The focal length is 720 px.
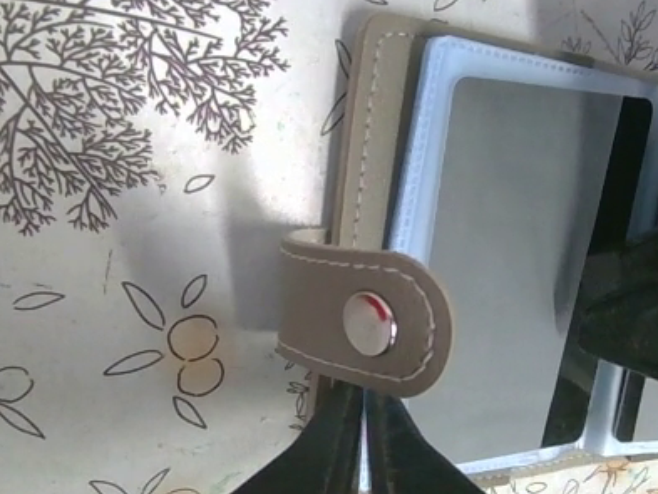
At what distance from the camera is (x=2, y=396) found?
0.12m

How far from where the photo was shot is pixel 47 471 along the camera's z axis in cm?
12.7

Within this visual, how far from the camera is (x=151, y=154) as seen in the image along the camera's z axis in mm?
124

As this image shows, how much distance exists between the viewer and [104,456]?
0.429ft

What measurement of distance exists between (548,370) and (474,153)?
58 millimetres

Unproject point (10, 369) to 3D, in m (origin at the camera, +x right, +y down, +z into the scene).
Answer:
(-0.052, 0.020, 0.121)

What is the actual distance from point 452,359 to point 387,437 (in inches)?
2.02

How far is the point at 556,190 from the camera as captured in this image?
155 mm

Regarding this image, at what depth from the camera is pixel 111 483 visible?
0.434ft

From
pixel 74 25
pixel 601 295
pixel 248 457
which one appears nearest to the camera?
pixel 74 25

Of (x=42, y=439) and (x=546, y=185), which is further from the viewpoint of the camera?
(x=546, y=185)

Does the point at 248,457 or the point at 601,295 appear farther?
the point at 601,295

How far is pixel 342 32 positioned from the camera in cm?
13.5

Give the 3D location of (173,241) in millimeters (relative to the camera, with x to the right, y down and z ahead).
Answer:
(-27, -1, 129)

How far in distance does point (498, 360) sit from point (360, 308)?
0.06 m

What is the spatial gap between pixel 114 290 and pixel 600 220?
0.351ft

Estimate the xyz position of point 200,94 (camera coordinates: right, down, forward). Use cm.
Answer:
(-2.2, -2.6, 12.6)

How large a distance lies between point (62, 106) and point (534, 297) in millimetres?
103

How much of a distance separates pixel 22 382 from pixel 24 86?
48 millimetres

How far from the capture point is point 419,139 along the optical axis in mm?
138

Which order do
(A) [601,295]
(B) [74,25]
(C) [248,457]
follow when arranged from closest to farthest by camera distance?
(B) [74,25] → (C) [248,457] → (A) [601,295]

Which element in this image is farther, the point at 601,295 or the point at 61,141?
the point at 601,295

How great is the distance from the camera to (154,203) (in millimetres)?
126
